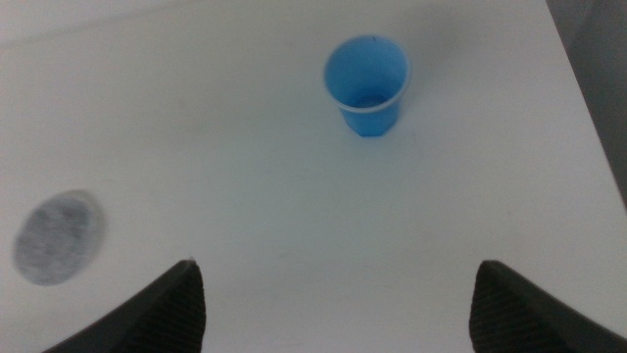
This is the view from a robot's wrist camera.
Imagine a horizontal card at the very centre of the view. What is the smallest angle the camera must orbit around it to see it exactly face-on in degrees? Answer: 24°.
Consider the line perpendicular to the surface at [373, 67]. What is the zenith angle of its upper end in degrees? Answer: 83°.
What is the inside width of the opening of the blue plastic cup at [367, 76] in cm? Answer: 6 cm.
